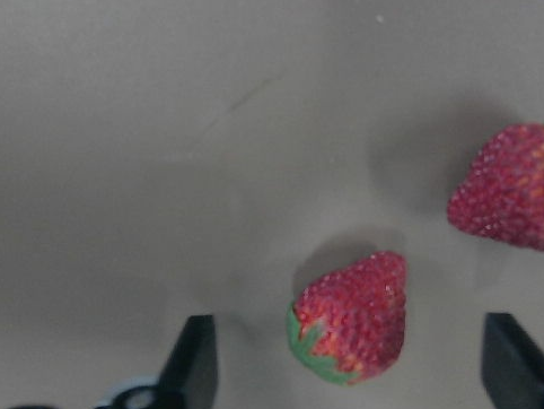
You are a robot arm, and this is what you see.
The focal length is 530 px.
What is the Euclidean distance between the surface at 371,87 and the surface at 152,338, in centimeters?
About 9.5 cm.
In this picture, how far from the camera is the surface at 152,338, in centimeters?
About 15.8 cm.
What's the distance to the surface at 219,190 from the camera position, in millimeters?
About 137 mm.
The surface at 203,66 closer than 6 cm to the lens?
No.
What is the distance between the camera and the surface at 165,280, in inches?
About 5.8 in.
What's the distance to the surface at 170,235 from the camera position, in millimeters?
About 142 mm.
